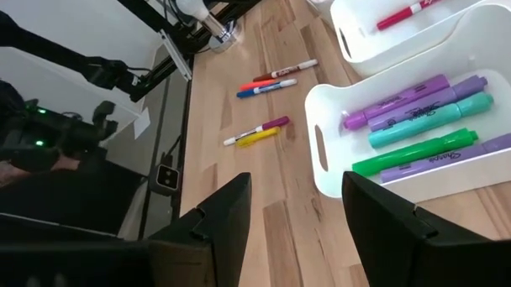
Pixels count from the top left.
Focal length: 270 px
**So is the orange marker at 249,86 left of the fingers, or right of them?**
left

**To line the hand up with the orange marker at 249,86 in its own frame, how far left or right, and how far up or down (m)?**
left 0.059 m; down 0.039 m

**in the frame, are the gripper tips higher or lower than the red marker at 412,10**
lower

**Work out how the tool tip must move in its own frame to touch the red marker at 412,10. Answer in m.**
right 0.176 m; up 0.086 m; forward 0.309 m

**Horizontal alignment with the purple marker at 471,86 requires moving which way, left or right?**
right

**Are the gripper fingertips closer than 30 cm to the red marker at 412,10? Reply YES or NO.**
NO

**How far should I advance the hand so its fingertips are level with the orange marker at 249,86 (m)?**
around 0.426 m

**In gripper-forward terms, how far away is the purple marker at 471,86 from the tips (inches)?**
around 6.9 in

